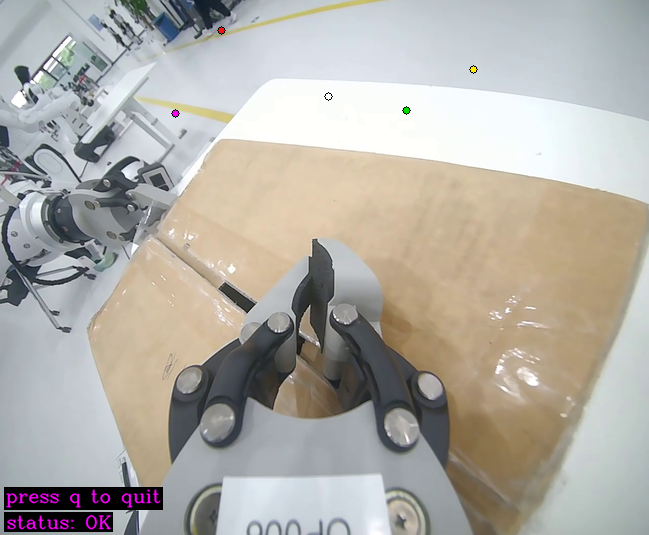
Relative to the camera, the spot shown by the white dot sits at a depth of 48 centimetres.
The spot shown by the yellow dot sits 112 centimetres from the camera.
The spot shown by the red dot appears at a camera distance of 311 centimetres.
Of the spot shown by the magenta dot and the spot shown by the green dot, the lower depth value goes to the spot shown by the green dot.
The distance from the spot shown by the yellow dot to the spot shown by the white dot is 116 centimetres.
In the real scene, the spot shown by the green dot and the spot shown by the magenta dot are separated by 293 centimetres, point to point.
